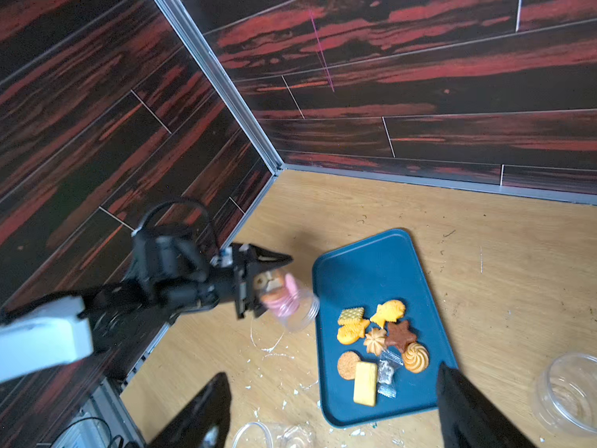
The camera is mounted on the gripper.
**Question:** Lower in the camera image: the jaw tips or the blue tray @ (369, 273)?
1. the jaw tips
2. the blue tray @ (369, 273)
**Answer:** 1.

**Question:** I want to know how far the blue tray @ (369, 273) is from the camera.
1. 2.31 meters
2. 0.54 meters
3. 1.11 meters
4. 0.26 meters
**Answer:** 2.

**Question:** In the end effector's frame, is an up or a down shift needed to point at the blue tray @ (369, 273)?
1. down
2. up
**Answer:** 1.

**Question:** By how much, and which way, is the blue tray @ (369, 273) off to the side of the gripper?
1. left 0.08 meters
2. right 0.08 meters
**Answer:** 2.

